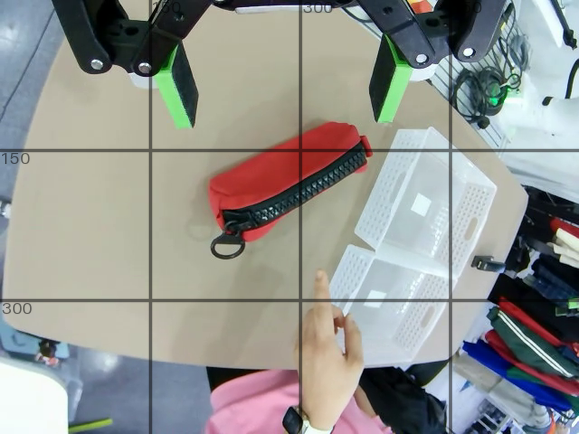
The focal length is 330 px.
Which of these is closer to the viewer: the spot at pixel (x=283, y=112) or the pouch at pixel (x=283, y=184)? The pouch at pixel (x=283, y=184)
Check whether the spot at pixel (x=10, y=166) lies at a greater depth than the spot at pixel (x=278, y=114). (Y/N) Y
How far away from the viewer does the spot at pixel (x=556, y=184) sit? 166 cm
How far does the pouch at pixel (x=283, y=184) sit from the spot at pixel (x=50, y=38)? 118 cm
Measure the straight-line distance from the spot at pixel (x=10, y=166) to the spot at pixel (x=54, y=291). 99 cm
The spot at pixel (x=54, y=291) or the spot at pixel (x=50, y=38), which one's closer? The spot at pixel (x=54, y=291)
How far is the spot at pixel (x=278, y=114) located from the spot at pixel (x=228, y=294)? 27 cm
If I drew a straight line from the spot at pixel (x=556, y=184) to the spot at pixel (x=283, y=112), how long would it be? 216 cm
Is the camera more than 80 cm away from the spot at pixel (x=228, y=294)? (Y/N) N
